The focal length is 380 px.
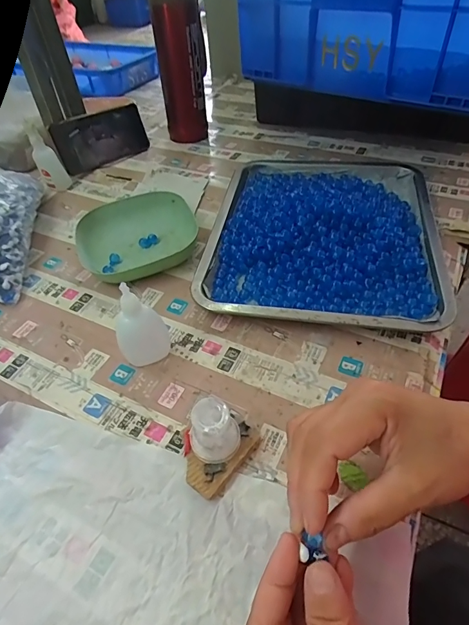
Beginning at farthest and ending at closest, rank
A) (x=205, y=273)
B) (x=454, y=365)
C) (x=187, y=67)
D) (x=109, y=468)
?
(x=454, y=365) → (x=187, y=67) → (x=205, y=273) → (x=109, y=468)

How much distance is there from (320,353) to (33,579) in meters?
0.280

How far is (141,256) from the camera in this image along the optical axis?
48.2 cm

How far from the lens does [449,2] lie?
16.94 inches

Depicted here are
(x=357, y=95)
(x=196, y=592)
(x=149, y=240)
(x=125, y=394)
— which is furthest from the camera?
(x=357, y=95)

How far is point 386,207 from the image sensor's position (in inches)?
18.21

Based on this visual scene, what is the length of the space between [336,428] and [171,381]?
0.620ft

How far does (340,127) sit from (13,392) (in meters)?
0.658

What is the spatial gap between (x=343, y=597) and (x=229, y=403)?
17.0 cm

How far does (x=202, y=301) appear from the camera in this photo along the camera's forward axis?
1.286 ft

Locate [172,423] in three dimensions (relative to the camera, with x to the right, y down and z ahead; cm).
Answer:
(-5.3, 9.5, 32.9)

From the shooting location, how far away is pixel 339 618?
18.3 centimetres

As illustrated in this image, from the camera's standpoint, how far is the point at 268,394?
340 millimetres

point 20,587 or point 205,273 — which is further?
point 205,273

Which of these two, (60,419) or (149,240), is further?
(149,240)

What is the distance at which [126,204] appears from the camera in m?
0.519

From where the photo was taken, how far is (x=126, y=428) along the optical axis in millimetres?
329

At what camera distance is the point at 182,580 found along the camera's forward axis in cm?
25.2

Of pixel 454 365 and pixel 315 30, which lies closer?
pixel 315 30

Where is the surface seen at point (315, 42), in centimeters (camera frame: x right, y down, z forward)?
(11.6, -38.8, 55.2)

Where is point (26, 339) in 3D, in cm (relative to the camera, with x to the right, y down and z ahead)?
(-21.9, 2.9, 40.4)

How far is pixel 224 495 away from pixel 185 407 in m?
0.083

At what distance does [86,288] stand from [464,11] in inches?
20.96
